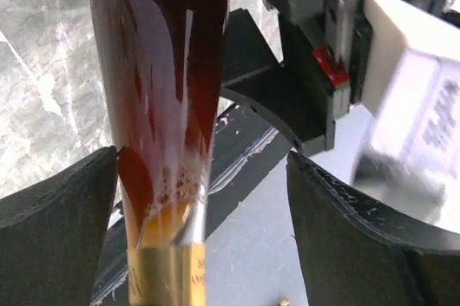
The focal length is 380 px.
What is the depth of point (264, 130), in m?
0.449
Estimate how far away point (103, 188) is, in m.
0.128
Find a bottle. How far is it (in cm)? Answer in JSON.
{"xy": [159, 8], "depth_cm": 15.1}
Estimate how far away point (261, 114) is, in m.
0.202
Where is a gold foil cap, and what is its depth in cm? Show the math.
Position in the image: (167, 267)
Endpoints: (129, 284), (204, 281)
Apparent size = √((204 - 129)² + (284 - 281)²) = 75 px
Physical size ≈ 2.6 cm
Depth = focal length · physical size / apparent size = 380 · 2.6 / 75 = 13.2 cm
